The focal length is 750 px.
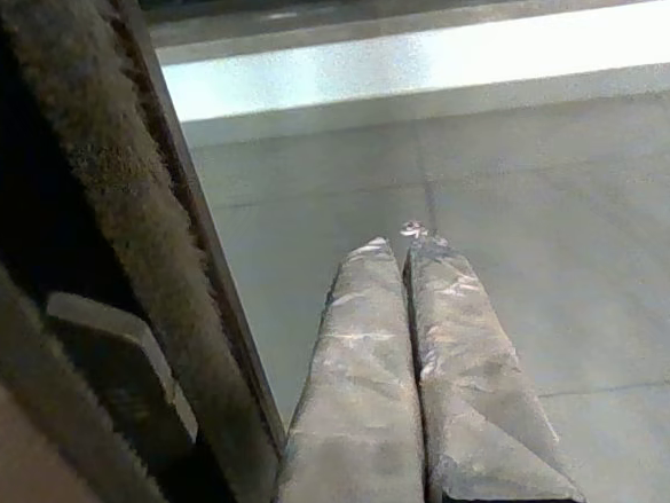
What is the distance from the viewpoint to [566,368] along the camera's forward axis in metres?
1.414

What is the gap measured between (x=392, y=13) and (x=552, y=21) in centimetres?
42.0

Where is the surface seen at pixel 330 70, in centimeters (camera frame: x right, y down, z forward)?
(-1.3, -49.2, 207.5)

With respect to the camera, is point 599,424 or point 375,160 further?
point 375,160

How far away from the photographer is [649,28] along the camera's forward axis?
6.420ft

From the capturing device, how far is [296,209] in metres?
1.842

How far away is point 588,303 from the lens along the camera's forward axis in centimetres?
151.2

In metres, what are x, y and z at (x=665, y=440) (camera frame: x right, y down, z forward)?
(0.591, 0.338, 1.300)

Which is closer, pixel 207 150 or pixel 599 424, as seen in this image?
pixel 599 424

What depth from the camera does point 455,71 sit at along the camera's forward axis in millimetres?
2062

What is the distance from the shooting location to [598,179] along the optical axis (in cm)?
173.9

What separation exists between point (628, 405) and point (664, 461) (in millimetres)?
119

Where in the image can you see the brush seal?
[94,146]

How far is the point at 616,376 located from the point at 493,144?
0.703 metres

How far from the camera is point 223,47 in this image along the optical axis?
206.2 cm

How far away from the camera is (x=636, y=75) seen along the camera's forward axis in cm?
198.3

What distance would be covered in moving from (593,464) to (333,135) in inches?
42.84
